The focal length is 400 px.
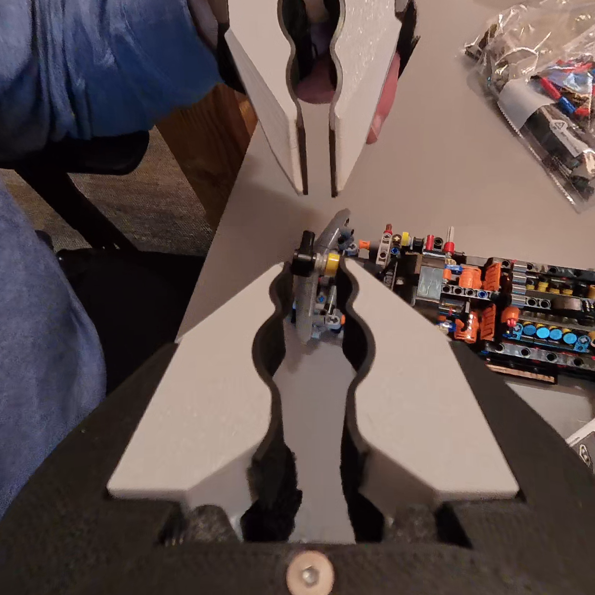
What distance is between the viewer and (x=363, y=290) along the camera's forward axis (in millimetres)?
112

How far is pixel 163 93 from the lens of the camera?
1.100ft

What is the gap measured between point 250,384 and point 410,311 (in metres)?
0.047

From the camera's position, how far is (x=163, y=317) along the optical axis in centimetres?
42.7

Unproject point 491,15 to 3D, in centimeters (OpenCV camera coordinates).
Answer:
(21.5, -30.9, 43.1)

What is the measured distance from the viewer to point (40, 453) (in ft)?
1.034

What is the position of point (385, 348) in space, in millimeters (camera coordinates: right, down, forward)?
(21, 12, 91)

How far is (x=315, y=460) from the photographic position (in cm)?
27.5

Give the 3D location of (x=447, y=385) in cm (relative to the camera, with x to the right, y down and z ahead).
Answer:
(3.1, 1.8, 8.1)

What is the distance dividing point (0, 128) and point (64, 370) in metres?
0.212

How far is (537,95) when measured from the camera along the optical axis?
1.131ft

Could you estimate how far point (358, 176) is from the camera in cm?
36.9

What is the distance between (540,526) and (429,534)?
0.017 m

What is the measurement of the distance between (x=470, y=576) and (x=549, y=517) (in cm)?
1.9

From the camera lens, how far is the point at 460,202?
0.340m

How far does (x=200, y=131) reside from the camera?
70.1cm
